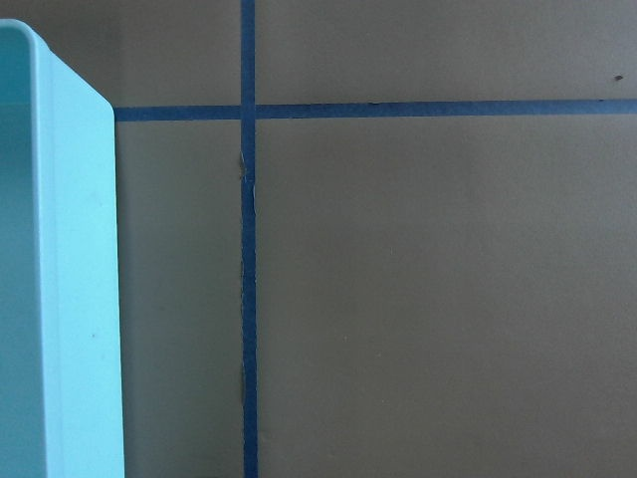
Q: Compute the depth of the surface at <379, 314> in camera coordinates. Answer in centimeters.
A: roughly 32.8 centimeters
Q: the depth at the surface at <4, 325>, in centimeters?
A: roughly 32.6 centimeters
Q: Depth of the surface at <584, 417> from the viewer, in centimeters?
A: roughly 32.5 centimeters
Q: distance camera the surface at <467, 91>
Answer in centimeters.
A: roughly 32.6 centimeters
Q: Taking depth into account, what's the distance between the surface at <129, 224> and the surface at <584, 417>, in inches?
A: roughly 13.9 inches
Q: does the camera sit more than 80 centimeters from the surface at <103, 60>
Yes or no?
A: no
